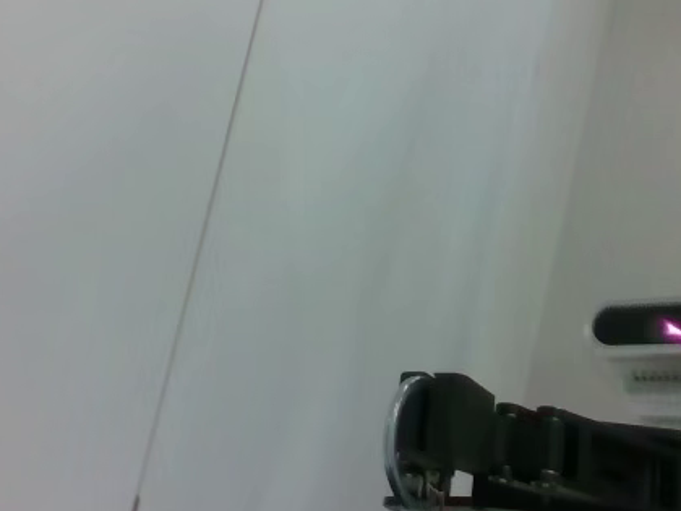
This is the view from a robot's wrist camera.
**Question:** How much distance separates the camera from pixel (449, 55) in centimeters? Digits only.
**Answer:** 109.8

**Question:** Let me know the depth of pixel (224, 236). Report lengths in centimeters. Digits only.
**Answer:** 73.0

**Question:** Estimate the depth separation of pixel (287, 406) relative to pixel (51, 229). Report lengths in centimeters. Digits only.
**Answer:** 30.3

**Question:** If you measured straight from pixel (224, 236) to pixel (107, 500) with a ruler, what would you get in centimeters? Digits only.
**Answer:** 20.4

